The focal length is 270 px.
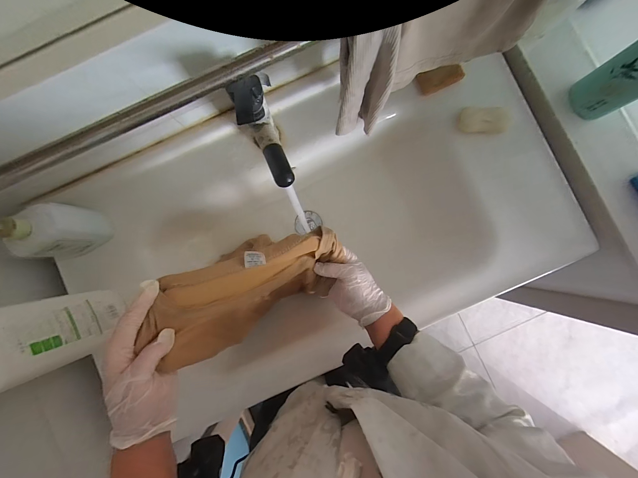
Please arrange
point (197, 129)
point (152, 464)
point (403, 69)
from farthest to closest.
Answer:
1. point (197, 129)
2. point (403, 69)
3. point (152, 464)

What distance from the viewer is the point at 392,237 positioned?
0.634 meters

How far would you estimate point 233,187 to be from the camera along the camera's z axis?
54.1 centimetres

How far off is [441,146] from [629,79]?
252 millimetres

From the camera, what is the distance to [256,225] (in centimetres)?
66.6

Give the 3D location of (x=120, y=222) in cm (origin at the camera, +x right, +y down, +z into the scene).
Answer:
(-35.9, -3.1, 49.8)

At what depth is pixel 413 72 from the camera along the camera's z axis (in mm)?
365

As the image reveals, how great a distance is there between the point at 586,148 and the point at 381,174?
348 mm

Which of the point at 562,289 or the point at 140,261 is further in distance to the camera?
the point at 562,289

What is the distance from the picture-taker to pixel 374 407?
10.33 inches

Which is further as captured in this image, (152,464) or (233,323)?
(233,323)

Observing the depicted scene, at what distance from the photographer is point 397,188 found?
0.600 m

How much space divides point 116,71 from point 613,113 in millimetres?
777

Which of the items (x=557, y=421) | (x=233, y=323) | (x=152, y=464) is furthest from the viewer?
(x=557, y=421)

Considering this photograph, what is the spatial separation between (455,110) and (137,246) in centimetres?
62.5

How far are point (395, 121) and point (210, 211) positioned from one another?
41.6 centimetres

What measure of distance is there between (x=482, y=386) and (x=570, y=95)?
52.3 cm

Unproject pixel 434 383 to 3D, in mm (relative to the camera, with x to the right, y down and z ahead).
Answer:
(134, 169, 319)

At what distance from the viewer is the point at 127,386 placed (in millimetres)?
255

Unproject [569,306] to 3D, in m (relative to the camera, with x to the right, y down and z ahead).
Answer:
(0.567, 0.154, 0.621)

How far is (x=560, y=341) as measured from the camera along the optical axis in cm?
125.4

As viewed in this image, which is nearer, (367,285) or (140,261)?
(367,285)

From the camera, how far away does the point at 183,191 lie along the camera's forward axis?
50.8cm
